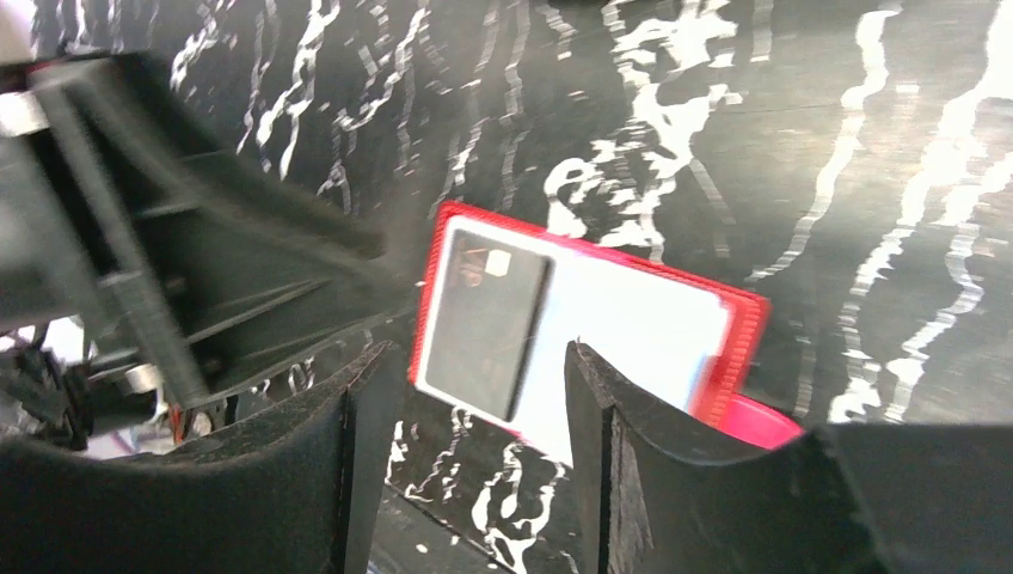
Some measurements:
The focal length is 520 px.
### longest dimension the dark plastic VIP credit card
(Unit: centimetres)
8.3

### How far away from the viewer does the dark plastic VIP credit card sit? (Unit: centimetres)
24.6

